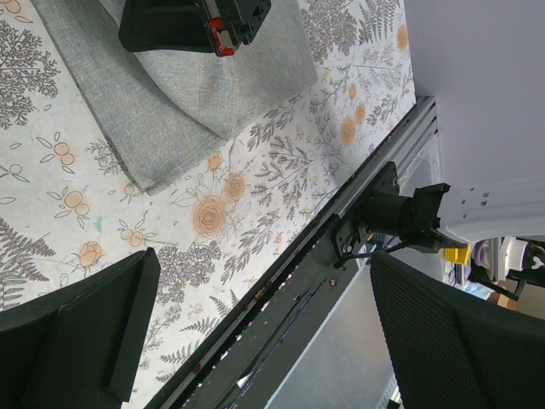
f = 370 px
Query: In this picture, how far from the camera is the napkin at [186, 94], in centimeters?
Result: about 29.2 cm
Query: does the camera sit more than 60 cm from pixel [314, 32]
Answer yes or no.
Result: no
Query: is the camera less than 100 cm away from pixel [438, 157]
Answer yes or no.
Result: yes
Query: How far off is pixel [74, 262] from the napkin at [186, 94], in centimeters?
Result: about 15.4 cm
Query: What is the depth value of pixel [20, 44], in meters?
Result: about 0.228 m
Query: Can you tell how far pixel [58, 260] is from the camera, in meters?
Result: about 0.262 m
